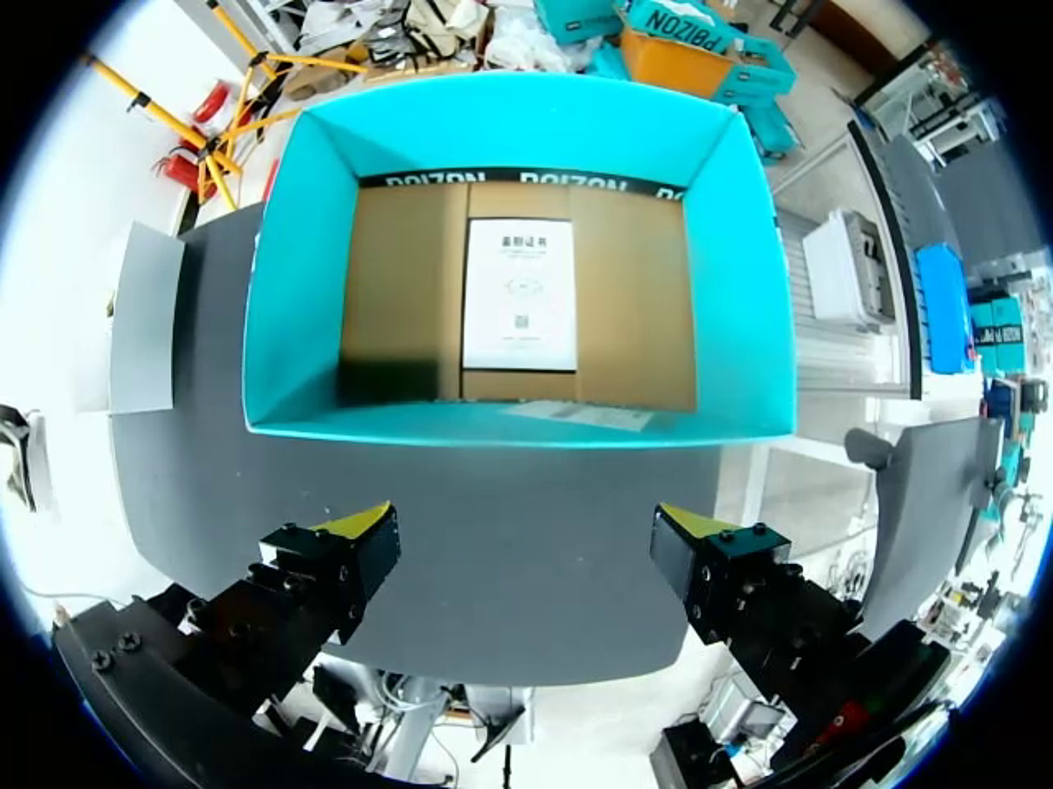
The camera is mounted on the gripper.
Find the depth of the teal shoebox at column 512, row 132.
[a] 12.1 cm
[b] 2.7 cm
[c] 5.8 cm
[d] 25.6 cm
d
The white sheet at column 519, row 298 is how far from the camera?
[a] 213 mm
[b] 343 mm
b
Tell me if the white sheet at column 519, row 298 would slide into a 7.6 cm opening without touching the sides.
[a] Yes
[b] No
b
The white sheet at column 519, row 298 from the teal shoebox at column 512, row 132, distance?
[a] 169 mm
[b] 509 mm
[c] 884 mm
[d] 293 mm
a
